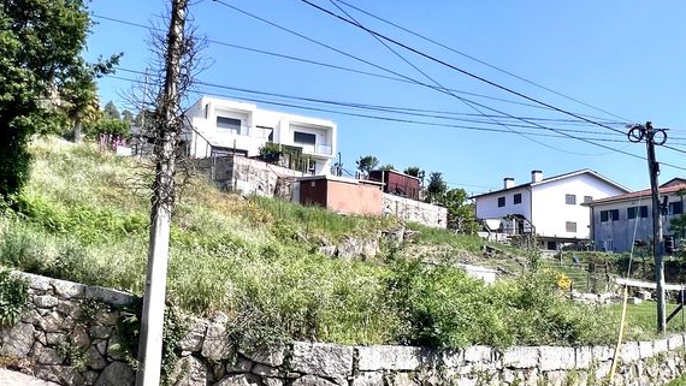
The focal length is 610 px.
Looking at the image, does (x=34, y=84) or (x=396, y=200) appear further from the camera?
(x=396, y=200)

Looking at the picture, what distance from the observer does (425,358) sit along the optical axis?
25.9 ft

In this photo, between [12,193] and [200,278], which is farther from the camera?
[12,193]

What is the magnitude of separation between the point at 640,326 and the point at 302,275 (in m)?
9.88

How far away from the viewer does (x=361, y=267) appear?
11.1 meters

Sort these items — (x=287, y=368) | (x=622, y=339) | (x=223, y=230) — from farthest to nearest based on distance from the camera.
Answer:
(x=223, y=230) → (x=622, y=339) → (x=287, y=368)

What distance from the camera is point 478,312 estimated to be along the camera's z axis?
9.15m

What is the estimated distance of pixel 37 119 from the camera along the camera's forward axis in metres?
13.4

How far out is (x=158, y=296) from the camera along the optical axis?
7.17 metres

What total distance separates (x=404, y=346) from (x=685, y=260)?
34.9 metres

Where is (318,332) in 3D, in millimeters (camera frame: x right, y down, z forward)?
(-322, 1703, 7538)

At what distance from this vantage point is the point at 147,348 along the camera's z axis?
23.2 feet

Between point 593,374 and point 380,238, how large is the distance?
14.6m

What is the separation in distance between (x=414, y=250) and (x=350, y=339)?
1329 centimetres

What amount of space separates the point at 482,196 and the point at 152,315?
182ft

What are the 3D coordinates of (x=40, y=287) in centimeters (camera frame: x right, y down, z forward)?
(-414, 131, 788)

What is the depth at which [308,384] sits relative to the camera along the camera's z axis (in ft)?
23.5

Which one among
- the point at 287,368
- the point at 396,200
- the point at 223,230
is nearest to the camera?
the point at 287,368

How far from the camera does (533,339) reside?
392 inches

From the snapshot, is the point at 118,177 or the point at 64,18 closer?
the point at 64,18

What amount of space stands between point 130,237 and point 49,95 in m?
4.64

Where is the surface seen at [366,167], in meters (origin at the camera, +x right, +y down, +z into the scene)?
(1.72, -2.05, 50.89)

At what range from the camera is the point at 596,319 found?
38.4 feet
